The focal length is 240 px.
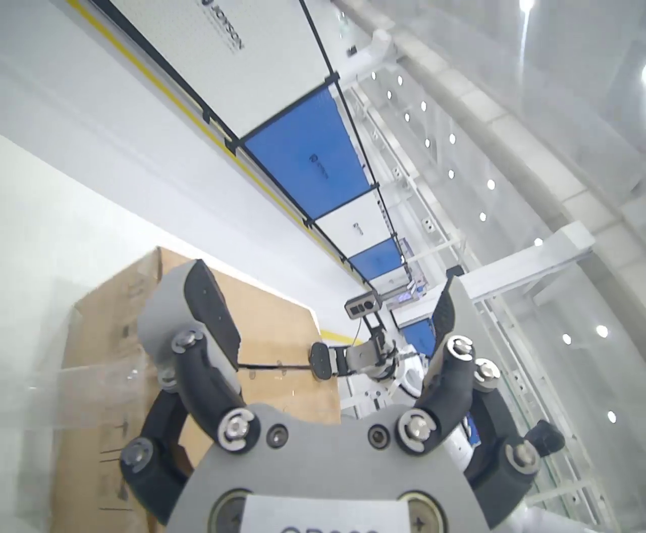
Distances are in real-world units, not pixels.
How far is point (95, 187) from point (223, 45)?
141.3cm

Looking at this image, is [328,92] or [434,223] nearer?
[328,92]

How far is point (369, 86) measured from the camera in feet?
31.179

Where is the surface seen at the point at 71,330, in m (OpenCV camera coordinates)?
(-0.295, 0.074, 0.258)

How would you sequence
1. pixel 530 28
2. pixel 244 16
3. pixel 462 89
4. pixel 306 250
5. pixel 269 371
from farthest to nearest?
pixel 462 89, pixel 530 28, pixel 306 250, pixel 244 16, pixel 269 371

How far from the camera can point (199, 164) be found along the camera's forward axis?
173.6cm

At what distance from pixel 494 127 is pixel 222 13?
8.863m

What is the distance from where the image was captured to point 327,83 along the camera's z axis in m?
2.028

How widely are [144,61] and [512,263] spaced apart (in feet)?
28.745

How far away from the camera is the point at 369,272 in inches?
220.64

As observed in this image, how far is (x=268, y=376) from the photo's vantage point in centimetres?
29.5

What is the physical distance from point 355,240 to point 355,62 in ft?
25.254

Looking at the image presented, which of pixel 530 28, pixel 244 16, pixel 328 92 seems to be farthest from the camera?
pixel 530 28

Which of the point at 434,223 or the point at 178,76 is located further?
the point at 434,223

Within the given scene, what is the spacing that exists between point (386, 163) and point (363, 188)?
243.83 inches

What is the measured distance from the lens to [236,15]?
1.498 meters

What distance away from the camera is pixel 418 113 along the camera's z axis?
907.3cm

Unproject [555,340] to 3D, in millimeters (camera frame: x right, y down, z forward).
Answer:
(7534, 2482, 7573)

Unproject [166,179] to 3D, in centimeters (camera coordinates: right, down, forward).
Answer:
(-96.1, -51.3, 138.4)

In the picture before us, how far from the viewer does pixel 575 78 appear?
5131 mm

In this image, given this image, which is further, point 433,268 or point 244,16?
point 433,268

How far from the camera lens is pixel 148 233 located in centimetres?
41.0

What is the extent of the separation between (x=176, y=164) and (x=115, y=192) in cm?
55.8
